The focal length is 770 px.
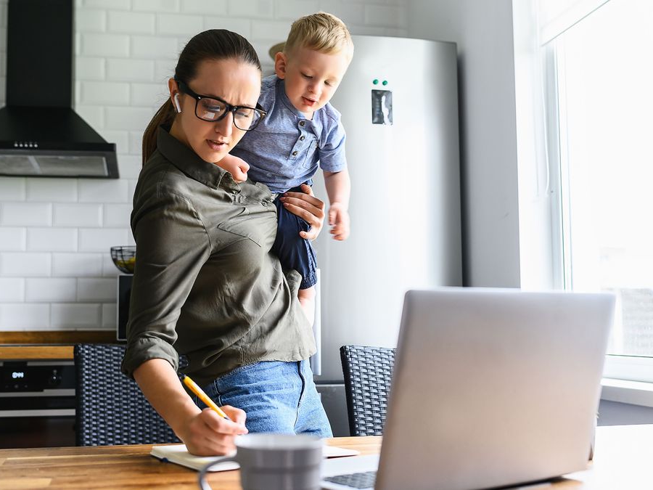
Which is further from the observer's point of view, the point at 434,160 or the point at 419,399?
the point at 434,160

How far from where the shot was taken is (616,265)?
93.6 inches

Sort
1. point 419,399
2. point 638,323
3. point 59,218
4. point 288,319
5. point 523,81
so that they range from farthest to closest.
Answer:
point 59,218
point 523,81
point 638,323
point 288,319
point 419,399

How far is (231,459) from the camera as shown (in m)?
0.67

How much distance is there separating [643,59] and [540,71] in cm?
49

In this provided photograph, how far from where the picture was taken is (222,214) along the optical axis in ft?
4.13

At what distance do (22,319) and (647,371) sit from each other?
2.48 m

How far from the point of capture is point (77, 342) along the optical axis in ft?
10.7

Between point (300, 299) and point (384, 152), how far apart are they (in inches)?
55.1

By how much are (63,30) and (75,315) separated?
4.02ft

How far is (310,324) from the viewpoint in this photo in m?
1.55

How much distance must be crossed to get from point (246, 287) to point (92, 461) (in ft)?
1.20

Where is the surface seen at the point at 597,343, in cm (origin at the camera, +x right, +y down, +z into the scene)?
(33, 12, 93)

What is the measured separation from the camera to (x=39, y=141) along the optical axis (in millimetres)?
2926

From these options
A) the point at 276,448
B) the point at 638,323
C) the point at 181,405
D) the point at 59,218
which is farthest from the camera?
the point at 59,218

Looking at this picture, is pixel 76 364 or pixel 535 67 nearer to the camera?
pixel 76 364

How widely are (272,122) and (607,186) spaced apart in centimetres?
130

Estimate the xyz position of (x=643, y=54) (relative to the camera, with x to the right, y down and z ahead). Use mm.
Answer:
(926, -555, 2253)

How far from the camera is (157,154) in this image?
1278 millimetres

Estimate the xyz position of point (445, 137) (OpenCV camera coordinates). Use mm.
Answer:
(471, -427, 3054)

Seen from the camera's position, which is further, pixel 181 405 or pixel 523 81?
pixel 523 81

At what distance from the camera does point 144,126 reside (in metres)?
3.43

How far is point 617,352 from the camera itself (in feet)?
7.75
